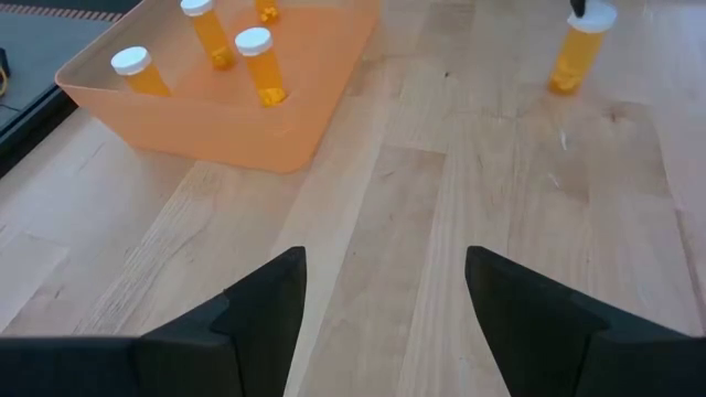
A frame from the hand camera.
Given that the white cap at [254, 40] won't move, must the orange medicine bottle at [589, 27] go left or right to reach it?
a. left
b. right
a

Locate the orange medicine bottle at [589, 27] first; is the narrower bottle at [130, 62] on its left or right side in the image?
a. right
b. left
b

Is the orange bin at [212, 125] left of the robot's gripper in this frame?
a. No
b. Yes
b

With respect to the picture, does the white cap at [254, 40] head down or up to reach the orange bin at [212, 125]?
a. down
b. up
a

To get to the narrower bottle at [130, 62], does the orange bin at [212, 125] need to travel up or down in the frame?
a. down
b. up
b

The orange medicine bottle at [589, 27] won't move. To reach it, does the orange bin at [212, 125] go up or down in the image?
a. up
b. down
a

